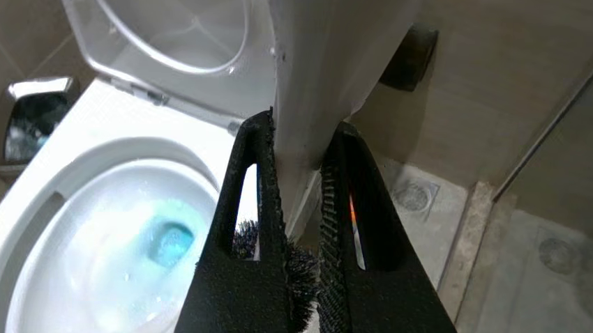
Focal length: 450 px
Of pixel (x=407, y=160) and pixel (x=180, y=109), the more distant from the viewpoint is pixel (x=407, y=160).
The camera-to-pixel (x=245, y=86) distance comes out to 57.1 centimeters.
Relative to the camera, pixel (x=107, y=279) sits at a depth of 71.7 centimeters.
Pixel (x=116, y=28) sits 57.1 centimeters from the camera.
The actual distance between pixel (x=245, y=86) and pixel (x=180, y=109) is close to 16.6 centimeters.
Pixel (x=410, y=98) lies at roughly 92.7 centimeters from the camera.
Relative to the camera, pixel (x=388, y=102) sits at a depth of 96.4 centimeters.
